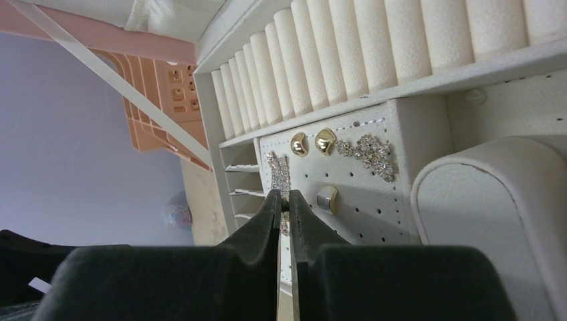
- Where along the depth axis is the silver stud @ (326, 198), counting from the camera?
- Approx. 0.140 m.
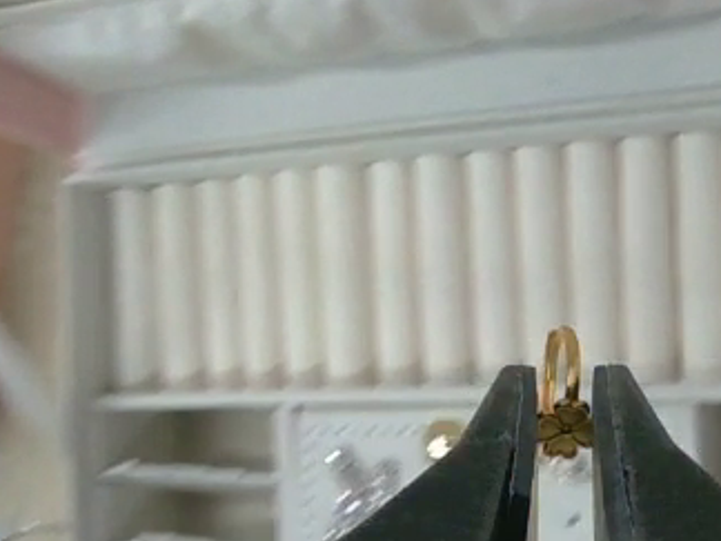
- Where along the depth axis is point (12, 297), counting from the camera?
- Approx. 0.420 m.
